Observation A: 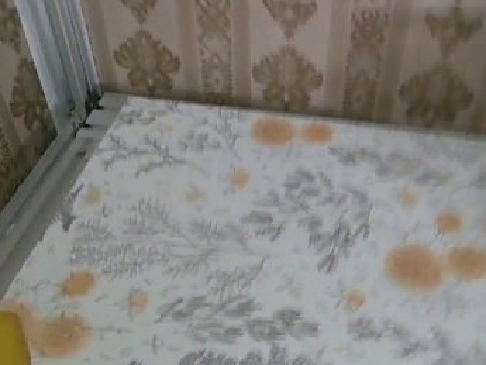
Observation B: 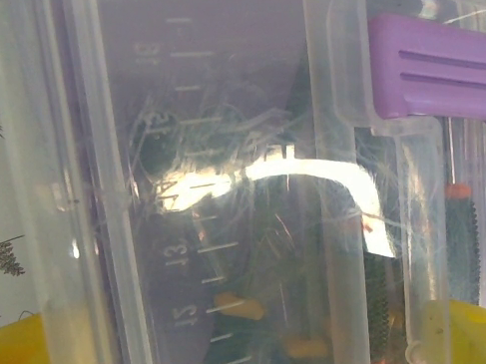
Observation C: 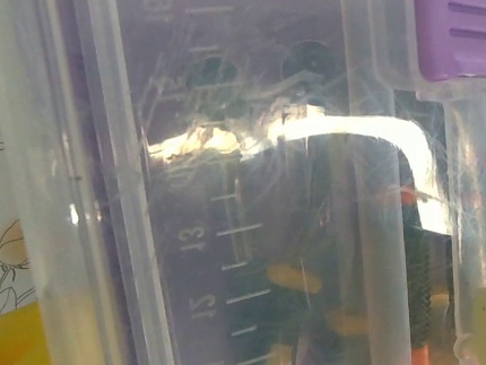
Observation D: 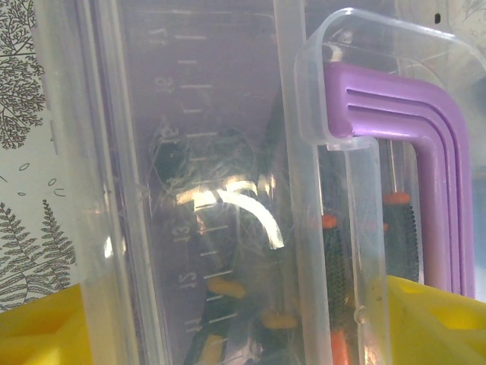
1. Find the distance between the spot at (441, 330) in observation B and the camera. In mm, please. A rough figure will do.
Maybe 85 mm.
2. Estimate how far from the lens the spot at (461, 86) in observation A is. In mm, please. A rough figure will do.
Somewhere near 483 mm.
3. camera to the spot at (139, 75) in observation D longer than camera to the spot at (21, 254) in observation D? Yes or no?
No.
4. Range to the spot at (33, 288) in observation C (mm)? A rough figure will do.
I'd estimate 179 mm.
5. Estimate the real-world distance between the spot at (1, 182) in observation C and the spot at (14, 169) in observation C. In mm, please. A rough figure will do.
Roughly 9 mm.
